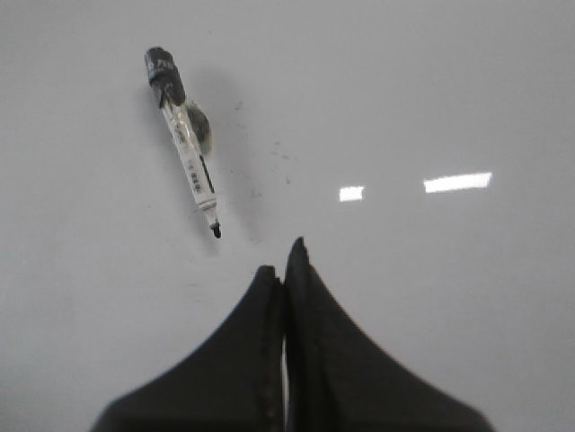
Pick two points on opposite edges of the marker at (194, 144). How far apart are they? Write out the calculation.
True size ~ 11.4 cm
Opposite edges: (157, 47), (216, 199)
Size in the image = sqrt((216 - 157)**2 + (199 - 47)**2) = 163 px
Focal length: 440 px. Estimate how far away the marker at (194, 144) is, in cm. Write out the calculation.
Depth = focal length * true size / size in the image = 440 * 11.4 / 163 = 30.8 cm
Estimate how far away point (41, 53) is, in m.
0.343
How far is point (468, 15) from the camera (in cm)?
32.8
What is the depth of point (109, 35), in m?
0.342
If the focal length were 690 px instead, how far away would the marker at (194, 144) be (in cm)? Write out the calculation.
Depth = focal length * true size / size in the image = 690 * 11.4 / 163 = 48.3 cm
